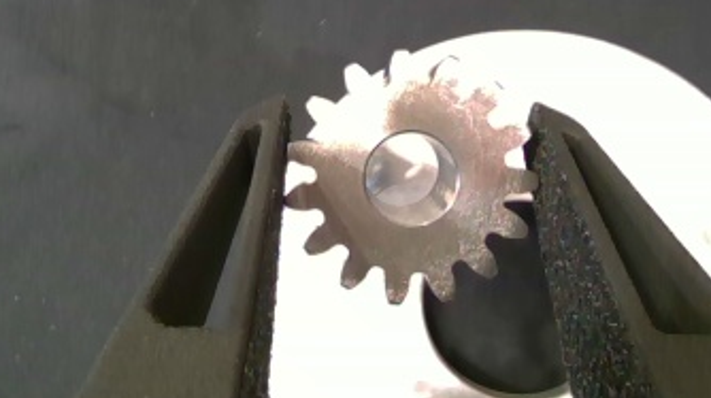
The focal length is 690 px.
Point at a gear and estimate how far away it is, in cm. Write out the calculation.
Position in the image: (403, 218)
Edge pixels: (405, 295), (415, 63)
Span in the image = √((415 - 405)² + (295 - 63)²) = 232 px
True span ≈ 3.8 cm
Depth = focal length · true span / span in the image = 690 · 3.8 / 232 = 11.3 cm
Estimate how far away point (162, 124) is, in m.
0.190
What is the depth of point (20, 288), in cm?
19.0
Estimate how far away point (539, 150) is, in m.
0.115
